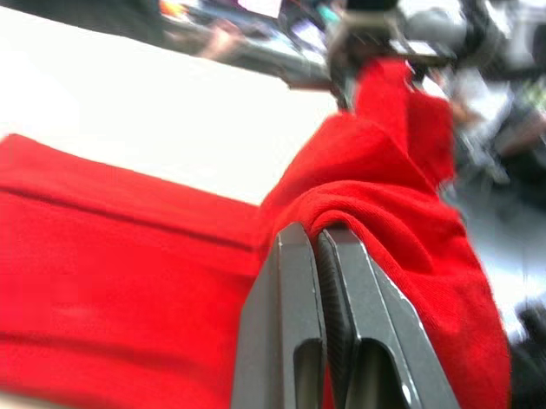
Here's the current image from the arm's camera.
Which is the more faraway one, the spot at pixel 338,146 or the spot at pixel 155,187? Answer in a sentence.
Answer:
The spot at pixel 155,187 is further.
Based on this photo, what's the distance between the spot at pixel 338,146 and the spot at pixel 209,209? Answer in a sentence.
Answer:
The distance is about 6.0 in.
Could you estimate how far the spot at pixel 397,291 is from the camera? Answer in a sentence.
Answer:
It's roughly 2.7 in from the lens.
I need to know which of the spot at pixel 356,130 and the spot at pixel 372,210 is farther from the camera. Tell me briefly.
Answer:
The spot at pixel 356,130, I'd say.
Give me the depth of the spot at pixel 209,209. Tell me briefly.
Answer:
Roughly 10.0 in.
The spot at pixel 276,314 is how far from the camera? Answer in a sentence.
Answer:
The camera is 2.4 in from the spot at pixel 276,314.
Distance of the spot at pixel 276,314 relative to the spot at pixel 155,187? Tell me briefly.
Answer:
Somewhere around 8.6 in.
